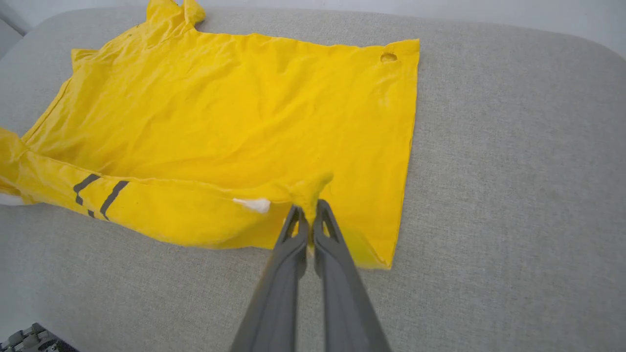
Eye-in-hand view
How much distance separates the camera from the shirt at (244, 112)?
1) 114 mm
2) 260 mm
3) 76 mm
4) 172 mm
2
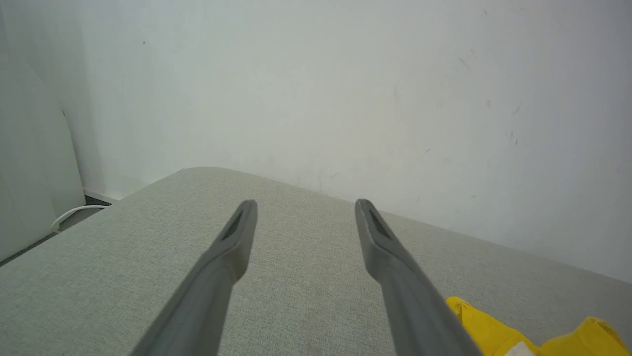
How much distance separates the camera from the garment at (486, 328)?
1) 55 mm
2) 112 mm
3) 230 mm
3
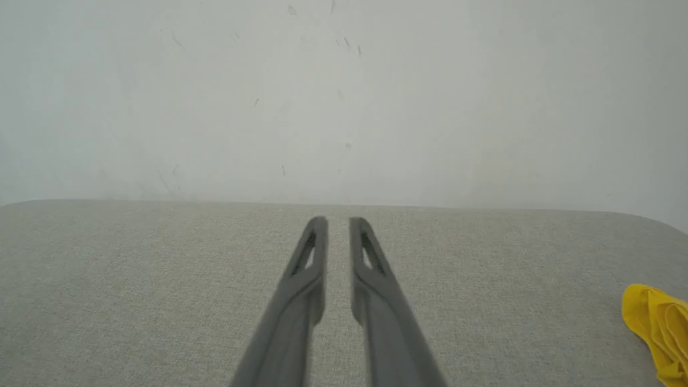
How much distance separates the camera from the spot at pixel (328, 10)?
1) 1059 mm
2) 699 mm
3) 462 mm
3
